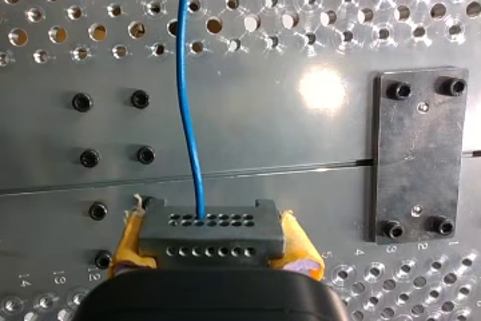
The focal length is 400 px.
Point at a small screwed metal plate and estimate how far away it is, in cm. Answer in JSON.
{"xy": [420, 121], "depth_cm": 22.5}
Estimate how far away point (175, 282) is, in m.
0.079
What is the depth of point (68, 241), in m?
0.232
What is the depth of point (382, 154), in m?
0.229
